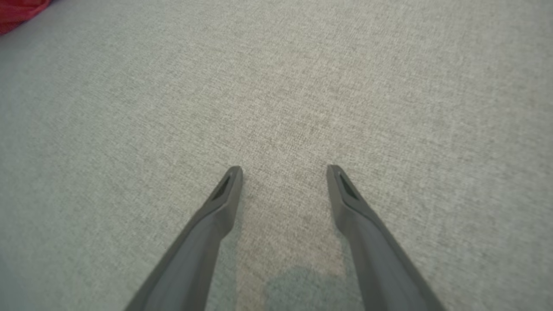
Of the spot at pixel (191, 71) and the spot at pixel (142, 154), which sits deeper in the scene? Use a full sentence.
Of the spot at pixel (191, 71) and the spot at pixel (142, 154), the camera is farther from the spot at pixel (191, 71).
Of the spot at pixel (404, 223) and the spot at pixel (373, 249), which is a longer way from the camera? Use a full sentence.
In this photo, of the spot at pixel (404, 223) and the spot at pixel (373, 249), the more distant one is the spot at pixel (404, 223).
Tell me which of the spot at pixel (78, 167) and the spot at pixel (147, 22) sits nearer to the lens. Use a full sentence.
Comparing the spot at pixel (78, 167) with the spot at pixel (147, 22), the nearer to the camera is the spot at pixel (78, 167).
